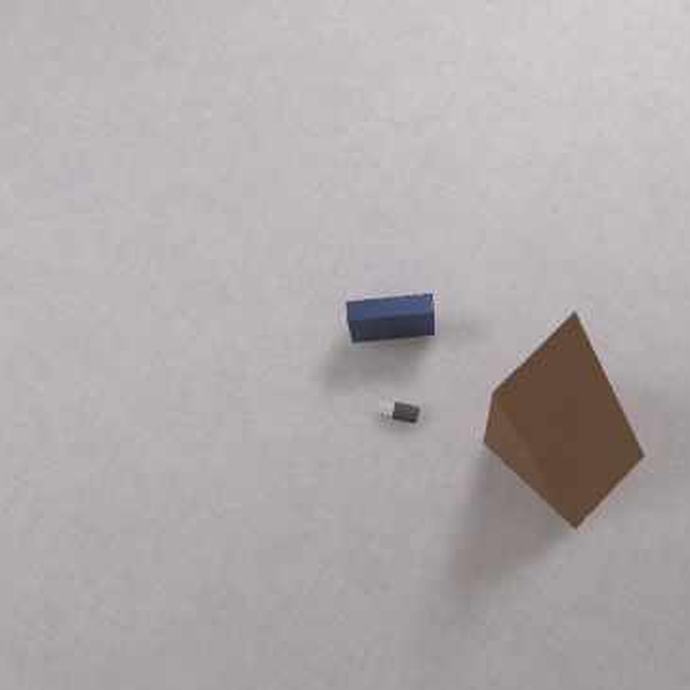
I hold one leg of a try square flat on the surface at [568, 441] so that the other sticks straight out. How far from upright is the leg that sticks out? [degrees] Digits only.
55
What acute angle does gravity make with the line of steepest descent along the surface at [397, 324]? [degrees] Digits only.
1
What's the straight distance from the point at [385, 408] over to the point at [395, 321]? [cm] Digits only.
8.6
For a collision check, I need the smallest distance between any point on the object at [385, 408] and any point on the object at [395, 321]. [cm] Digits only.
6.6
